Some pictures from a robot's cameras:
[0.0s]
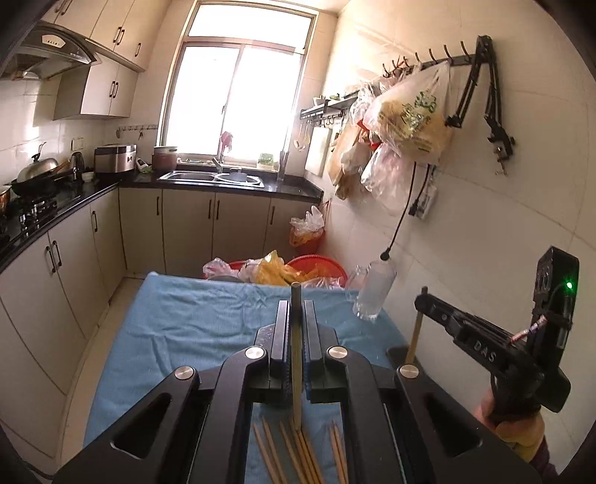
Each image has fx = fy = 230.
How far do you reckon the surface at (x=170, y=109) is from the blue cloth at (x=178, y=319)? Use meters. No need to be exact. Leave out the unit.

1.96

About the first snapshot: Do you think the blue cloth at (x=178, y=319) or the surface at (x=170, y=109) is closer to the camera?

blue cloth at (x=178, y=319)

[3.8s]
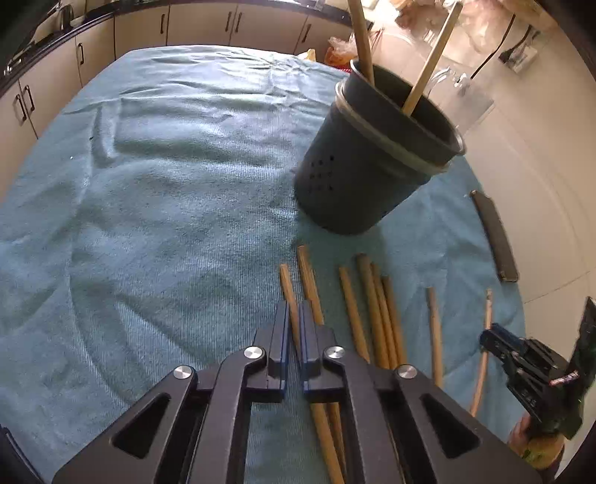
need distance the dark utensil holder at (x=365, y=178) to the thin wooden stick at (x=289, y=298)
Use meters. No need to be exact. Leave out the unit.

0.08

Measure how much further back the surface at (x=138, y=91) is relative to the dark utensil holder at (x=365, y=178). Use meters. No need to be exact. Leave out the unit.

0.05

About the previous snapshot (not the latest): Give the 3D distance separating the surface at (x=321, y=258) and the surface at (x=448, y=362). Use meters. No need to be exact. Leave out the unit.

0.75

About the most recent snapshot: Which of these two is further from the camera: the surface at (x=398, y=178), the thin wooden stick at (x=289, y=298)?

thin wooden stick at (x=289, y=298)

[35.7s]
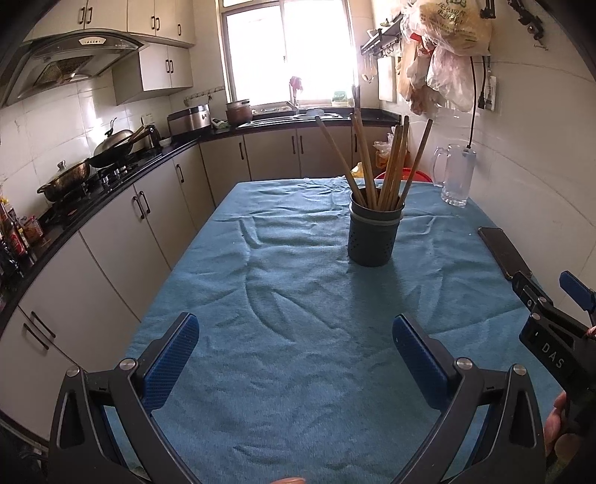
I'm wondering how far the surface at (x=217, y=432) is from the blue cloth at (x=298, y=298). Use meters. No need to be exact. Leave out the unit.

0.21

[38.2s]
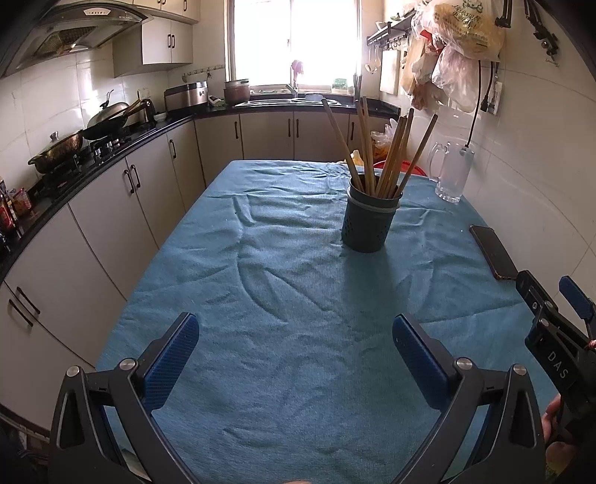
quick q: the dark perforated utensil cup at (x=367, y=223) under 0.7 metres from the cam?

yes

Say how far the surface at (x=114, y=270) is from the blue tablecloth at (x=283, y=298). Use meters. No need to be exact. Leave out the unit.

0.98

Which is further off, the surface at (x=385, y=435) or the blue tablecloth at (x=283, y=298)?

blue tablecloth at (x=283, y=298)

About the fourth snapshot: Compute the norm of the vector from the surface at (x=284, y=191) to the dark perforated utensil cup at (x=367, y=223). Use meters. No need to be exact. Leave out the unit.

0.24

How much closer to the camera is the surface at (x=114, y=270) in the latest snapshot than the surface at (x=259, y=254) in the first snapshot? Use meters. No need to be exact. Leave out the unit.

0.84

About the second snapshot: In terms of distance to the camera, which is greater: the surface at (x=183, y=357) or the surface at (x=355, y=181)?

surface at (x=355, y=181)

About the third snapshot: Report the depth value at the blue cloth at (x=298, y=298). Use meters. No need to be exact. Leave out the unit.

0.32

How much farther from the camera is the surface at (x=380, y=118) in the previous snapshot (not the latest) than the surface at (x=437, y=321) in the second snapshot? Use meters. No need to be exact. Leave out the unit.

1.20

